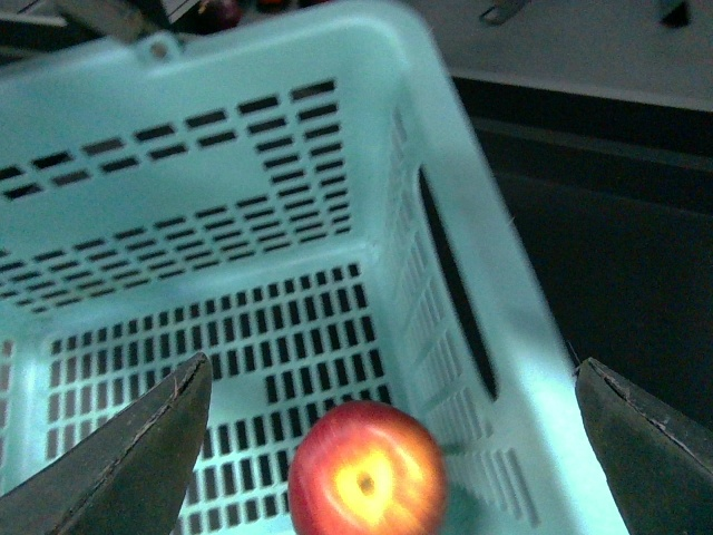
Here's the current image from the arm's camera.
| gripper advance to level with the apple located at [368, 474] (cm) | 5.8 |
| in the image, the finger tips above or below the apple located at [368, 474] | above |
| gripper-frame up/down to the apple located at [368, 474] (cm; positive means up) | -11.9 |
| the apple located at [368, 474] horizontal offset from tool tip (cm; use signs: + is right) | -0.2 |
